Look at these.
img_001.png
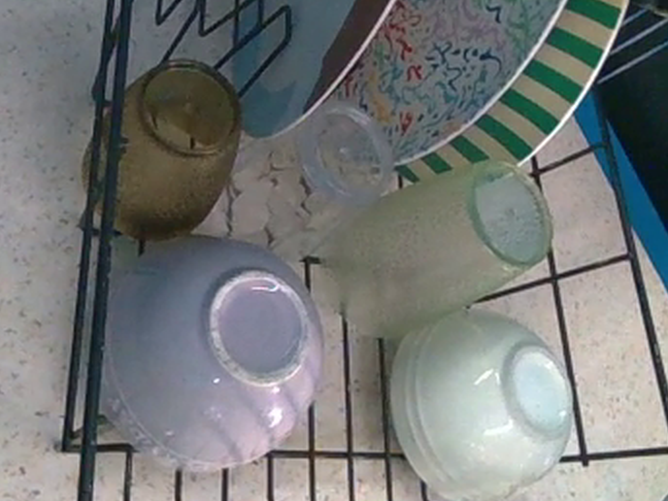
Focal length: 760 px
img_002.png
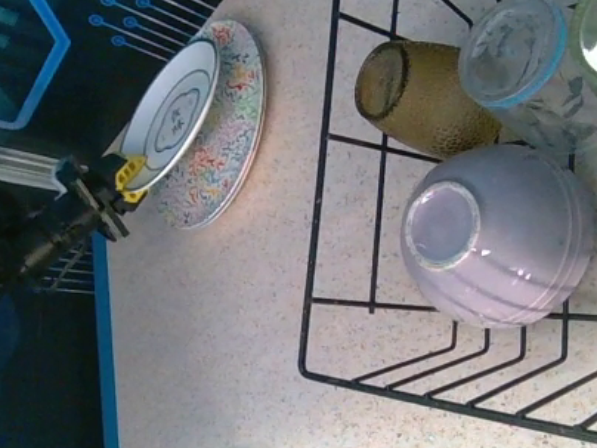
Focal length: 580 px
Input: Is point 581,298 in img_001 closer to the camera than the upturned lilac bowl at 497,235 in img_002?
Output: no
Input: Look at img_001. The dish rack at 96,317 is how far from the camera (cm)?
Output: 26.8
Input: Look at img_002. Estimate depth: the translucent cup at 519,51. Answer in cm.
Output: 30.9
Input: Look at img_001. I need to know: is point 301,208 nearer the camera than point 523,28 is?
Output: no
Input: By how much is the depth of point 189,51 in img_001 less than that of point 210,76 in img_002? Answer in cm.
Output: 22.0
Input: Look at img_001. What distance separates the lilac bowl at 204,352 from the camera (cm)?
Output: 32.5
